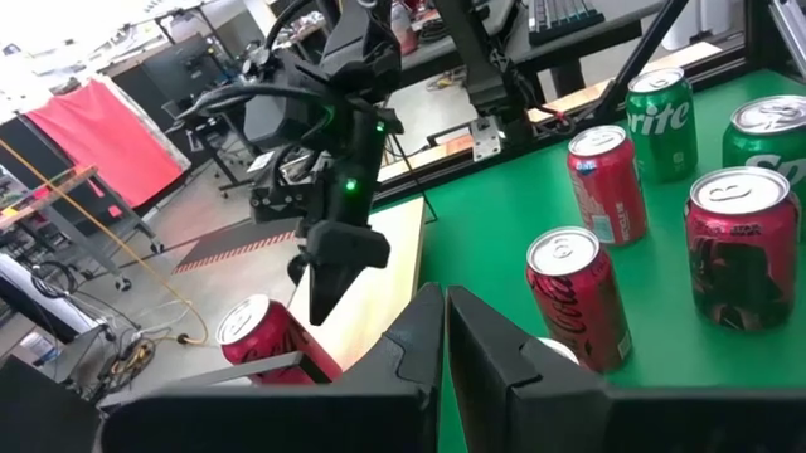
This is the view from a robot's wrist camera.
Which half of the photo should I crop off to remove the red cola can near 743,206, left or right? Right
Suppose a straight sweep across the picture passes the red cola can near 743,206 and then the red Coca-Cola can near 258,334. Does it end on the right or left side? Left
